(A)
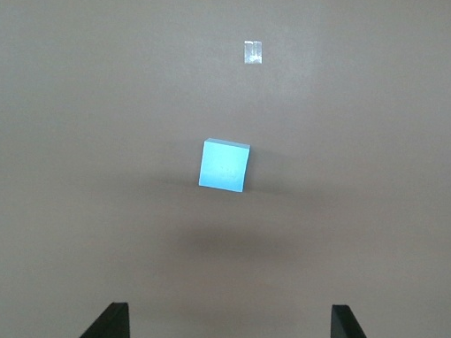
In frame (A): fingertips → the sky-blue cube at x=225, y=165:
30.5 cm
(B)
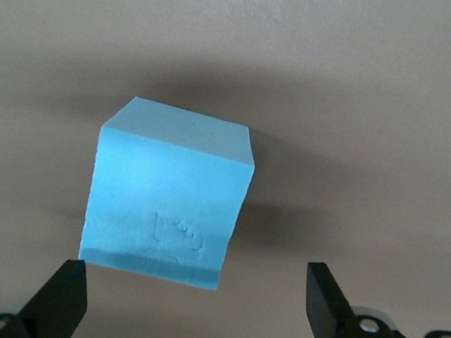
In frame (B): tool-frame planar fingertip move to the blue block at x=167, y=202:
left: 1.0 cm, up: 3.5 cm
